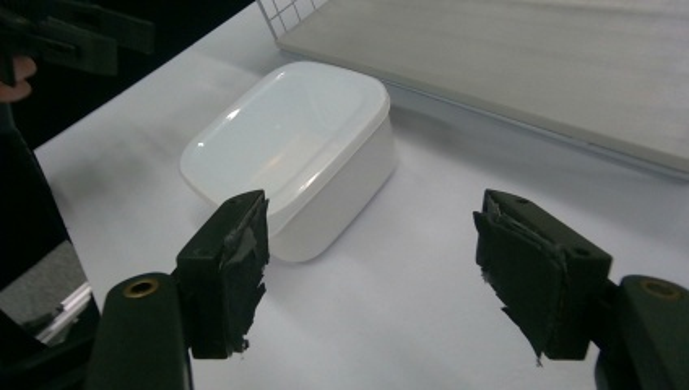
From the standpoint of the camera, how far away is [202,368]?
0.686 feet

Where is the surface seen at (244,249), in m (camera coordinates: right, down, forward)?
(-0.024, 0.013, 0.085)

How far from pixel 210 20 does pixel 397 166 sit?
0.509m

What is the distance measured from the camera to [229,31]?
502mm

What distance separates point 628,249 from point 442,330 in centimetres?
10.4

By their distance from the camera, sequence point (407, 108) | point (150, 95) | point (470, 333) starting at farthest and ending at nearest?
1. point (150, 95)
2. point (407, 108)
3. point (470, 333)

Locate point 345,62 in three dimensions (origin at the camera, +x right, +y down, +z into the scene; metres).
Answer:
(0.001, -0.128, 0.342)

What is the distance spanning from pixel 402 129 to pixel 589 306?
234 mm

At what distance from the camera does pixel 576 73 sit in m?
0.243

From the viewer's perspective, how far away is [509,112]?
24.4 cm

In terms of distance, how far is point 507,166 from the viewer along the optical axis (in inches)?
9.11

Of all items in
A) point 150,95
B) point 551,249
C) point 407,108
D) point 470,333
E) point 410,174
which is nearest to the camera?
point 551,249

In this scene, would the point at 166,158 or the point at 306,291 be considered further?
the point at 166,158

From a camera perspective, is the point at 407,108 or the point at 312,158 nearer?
the point at 312,158

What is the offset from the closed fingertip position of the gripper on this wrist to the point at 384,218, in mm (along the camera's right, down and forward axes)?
(18, 9, 123)

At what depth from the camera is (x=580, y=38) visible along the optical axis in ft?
0.861

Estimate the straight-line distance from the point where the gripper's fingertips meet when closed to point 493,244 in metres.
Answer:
0.044

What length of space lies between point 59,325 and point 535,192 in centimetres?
146.6

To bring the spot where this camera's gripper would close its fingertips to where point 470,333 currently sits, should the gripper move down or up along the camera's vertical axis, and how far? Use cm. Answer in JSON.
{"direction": "down", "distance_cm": 6.4}

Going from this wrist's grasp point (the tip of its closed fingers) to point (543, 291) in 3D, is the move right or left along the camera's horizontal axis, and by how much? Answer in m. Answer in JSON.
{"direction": "right", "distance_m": 0.026}

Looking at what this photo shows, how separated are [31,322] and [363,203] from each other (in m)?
1.490

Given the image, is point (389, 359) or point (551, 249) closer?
point (551, 249)

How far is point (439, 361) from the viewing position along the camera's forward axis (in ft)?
0.576

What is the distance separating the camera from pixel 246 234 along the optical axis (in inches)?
3.44

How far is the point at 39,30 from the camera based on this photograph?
0.226 meters

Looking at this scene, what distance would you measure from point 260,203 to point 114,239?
269 millimetres

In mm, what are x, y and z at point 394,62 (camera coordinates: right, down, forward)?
(45, -117, 313)
